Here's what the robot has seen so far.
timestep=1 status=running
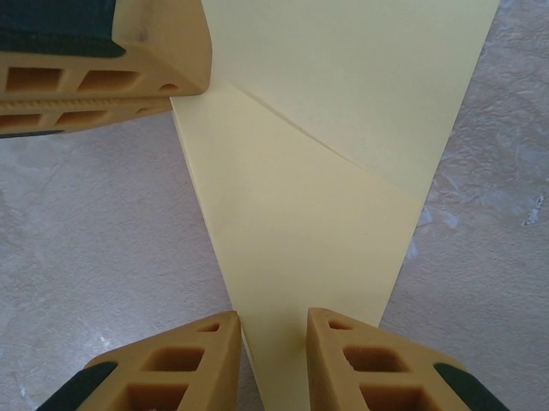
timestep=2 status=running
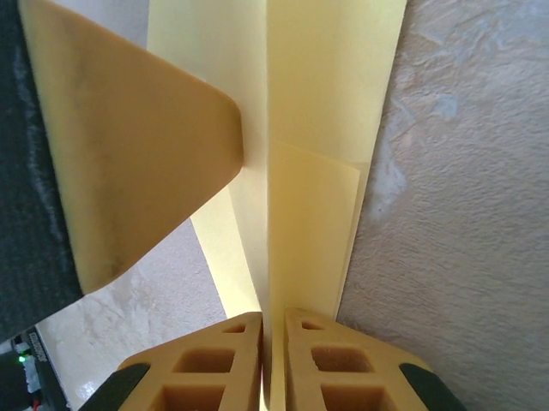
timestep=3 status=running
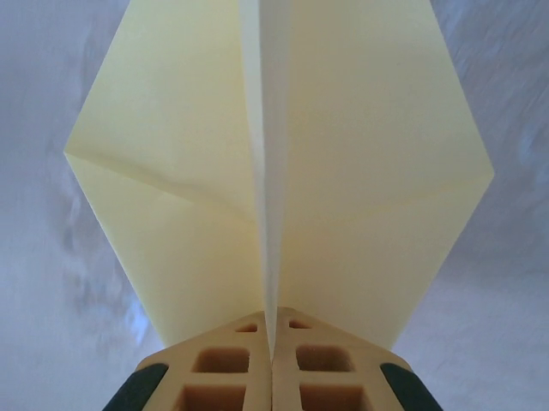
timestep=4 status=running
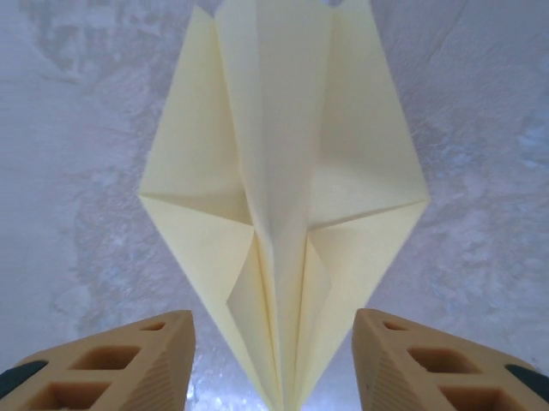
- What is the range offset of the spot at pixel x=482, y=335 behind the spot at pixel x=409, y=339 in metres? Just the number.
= 0.082
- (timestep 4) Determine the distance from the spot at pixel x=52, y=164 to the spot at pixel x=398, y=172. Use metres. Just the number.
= 0.188
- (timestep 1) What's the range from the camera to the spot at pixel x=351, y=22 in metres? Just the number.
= 0.128
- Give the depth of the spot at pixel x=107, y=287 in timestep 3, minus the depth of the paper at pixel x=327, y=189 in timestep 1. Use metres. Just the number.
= 0.051
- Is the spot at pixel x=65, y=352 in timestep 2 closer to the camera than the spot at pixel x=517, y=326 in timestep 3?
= no
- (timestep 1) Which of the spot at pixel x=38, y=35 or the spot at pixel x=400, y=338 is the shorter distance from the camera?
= spot at pixel x=38, y=35
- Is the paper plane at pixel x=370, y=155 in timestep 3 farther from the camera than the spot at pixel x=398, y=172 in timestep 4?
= no
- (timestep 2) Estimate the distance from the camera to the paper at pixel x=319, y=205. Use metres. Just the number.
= 0.079
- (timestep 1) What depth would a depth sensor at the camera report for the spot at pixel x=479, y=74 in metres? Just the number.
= 0.120
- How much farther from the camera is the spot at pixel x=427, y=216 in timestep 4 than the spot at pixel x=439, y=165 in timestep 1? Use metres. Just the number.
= 0.043
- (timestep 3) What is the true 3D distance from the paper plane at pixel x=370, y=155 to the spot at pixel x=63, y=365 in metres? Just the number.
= 0.191
